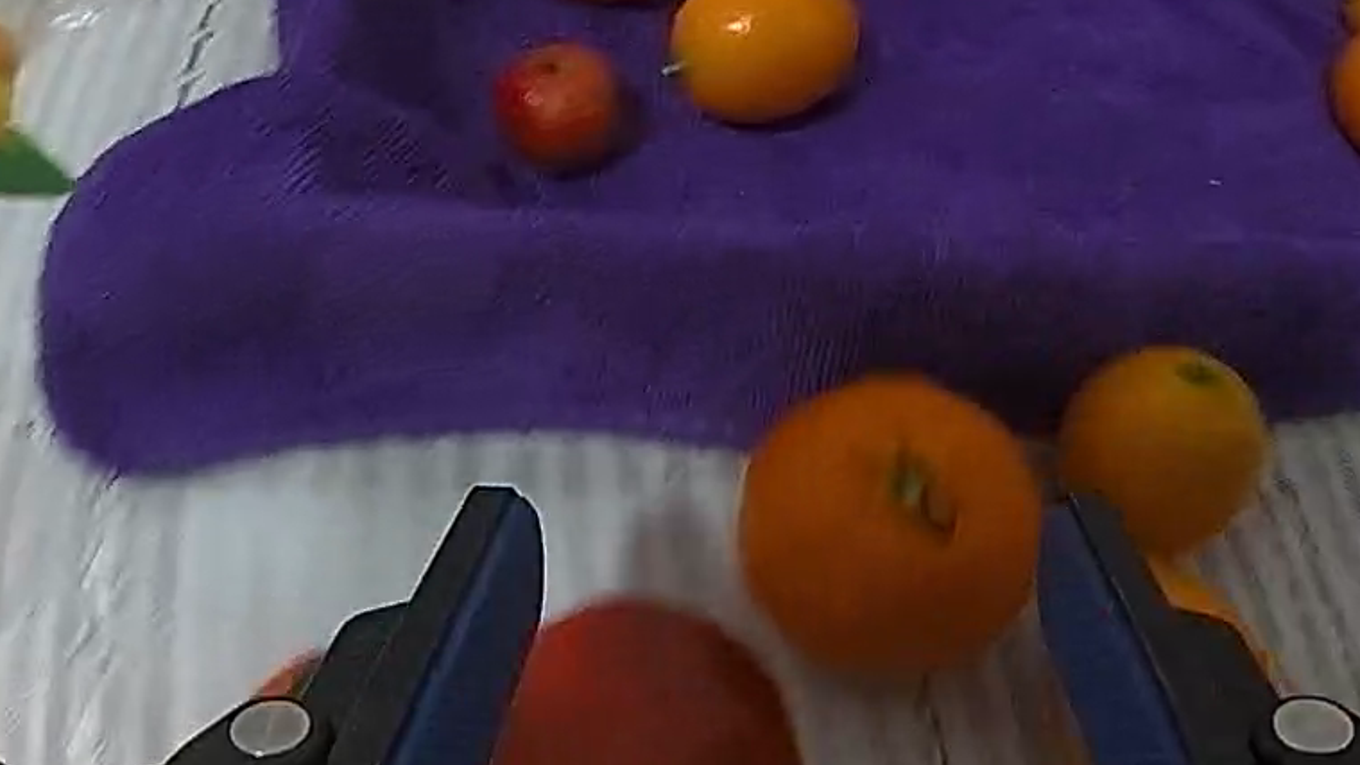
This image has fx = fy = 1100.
Prompt: Does the purple towel seen at [954, 137] have to move farther from or closer to the camera to get to the orange seen at [891, 525]?
Response: closer

Prompt: quick one: does the purple towel seen at [954, 137] move right or left to get to the small red fruit seen at [559, 104]?
Response: left

Prompt: Given the orange seen at [891, 525], is the small red fruit seen at [559, 104] left or right of it in the image?
Response: left

Prompt: Is the small red fruit seen at [559, 104] skinnier than 0.05 m?
Response: Yes.

Prompt: Considering only the image's vertical axis, to reach the orange seen at [891, 525], which way does the purple towel seen at [954, 137] need to move?
Response: down

